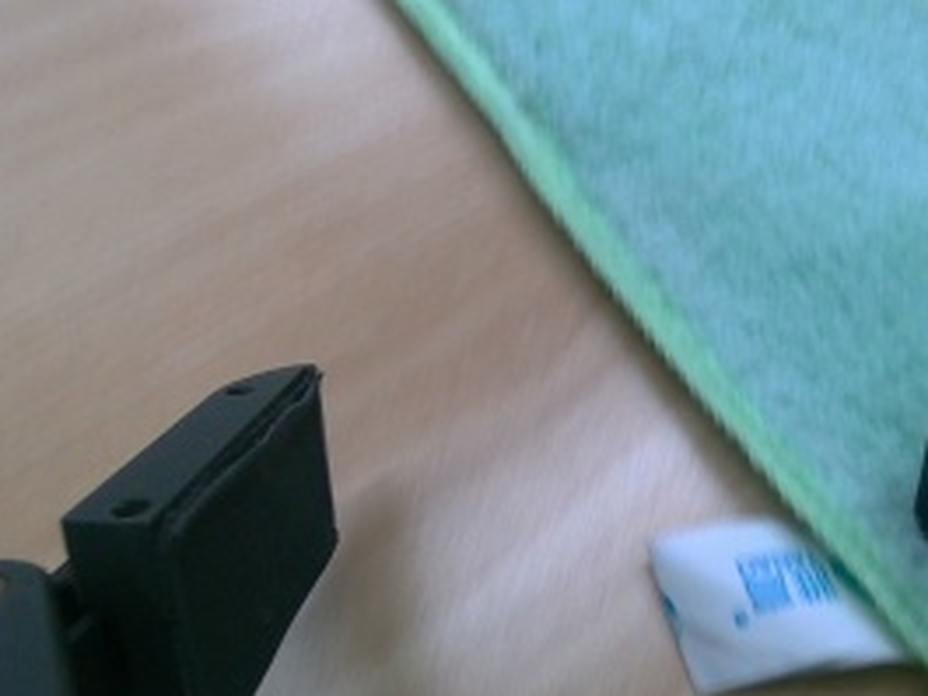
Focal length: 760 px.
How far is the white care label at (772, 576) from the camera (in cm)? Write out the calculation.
Actual size ≈ 1.9 cm
Endpoints: (764, 524), (789, 672)
Apparent size = √((789 - 764)² + (672 - 524)²) = 150 px
Distance from the camera = focal length × actual size / apparent size = 760 × 1.9 / 150 = 9.6 cm
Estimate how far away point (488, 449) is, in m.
0.115
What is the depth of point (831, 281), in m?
0.106
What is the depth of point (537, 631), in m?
0.103
